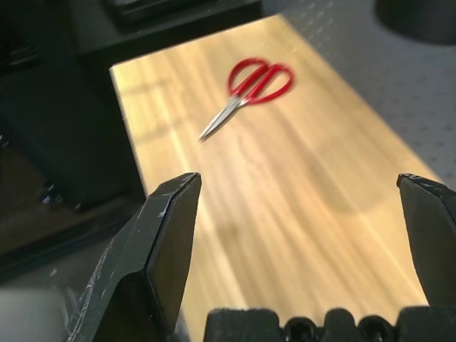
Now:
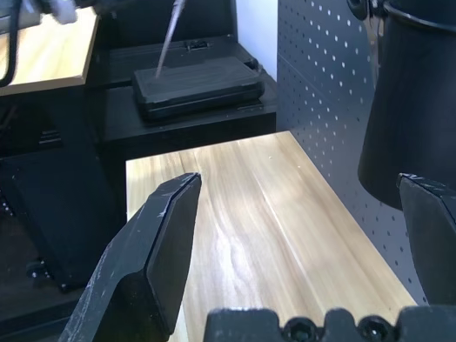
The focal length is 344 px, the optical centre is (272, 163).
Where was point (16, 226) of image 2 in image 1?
[15, 159]
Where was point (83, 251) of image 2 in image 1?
[88, 172]
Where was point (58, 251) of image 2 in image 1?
[64, 175]
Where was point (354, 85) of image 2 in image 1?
out of view
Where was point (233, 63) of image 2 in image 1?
out of view
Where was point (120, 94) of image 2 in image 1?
[85, 0]
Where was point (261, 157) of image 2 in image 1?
[254, 44]
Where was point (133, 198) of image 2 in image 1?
[128, 103]
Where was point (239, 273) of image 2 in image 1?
[250, 159]
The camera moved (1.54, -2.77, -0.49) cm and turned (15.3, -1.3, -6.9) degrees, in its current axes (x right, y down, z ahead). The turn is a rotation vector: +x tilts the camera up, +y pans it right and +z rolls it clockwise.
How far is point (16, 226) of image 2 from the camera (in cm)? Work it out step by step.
Same point in image 1: (15, 159)
Lens distortion: small
With the camera's turn undone = (15, 159) rotated by (-15.3, 1.3, 6.9) degrees = (19, 221)
Parallax in y = 221 − 226 = -5 px, too small to triangulate
Depth by eye ≈ 122.5 cm
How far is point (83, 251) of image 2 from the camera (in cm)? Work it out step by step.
Same point in image 1: (88, 172)
Lens distortion: small
With the camera's turn undone = (88, 172) rotated by (-15.3, 1.3, 6.9) degrees = (86, 243)
Parallax in y = 243 − 251 = -8 px, too small to triangulate
Depth by eye ≈ 93.7 cm
